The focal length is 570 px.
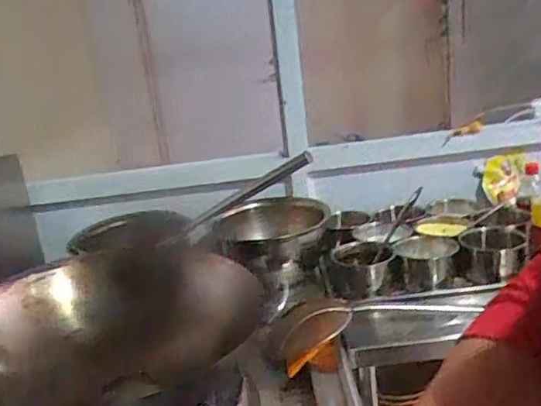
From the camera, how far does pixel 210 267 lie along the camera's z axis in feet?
3.74

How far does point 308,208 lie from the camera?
147.5cm

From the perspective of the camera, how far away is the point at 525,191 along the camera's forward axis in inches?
52.11

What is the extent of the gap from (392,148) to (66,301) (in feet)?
2.92

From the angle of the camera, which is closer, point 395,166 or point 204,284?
point 204,284

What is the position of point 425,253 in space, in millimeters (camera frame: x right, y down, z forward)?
(329, 108, 1227)

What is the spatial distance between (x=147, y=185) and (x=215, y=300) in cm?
49.1

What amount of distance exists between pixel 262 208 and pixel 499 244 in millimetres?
548

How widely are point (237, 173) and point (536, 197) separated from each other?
0.75 metres

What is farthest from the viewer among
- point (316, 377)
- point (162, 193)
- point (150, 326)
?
point (162, 193)

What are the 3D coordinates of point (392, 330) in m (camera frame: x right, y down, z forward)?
(0.232, 0.243, 1.099)

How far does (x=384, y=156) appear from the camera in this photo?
151.2 cm

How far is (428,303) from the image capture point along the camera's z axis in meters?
1.18

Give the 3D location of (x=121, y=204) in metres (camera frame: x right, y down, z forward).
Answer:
(-0.395, 0.005, 1.498)

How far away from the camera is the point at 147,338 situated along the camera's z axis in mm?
1163

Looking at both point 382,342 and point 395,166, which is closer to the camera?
point 382,342

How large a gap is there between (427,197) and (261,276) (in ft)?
1.64

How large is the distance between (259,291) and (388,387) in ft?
1.10

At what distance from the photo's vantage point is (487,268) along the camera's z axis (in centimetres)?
120.2

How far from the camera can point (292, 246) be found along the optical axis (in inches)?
47.81

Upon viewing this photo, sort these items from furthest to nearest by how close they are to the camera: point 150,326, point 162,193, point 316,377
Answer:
point 162,193, point 150,326, point 316,377

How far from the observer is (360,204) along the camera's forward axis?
1.57m

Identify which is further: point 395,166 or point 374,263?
point 395,166
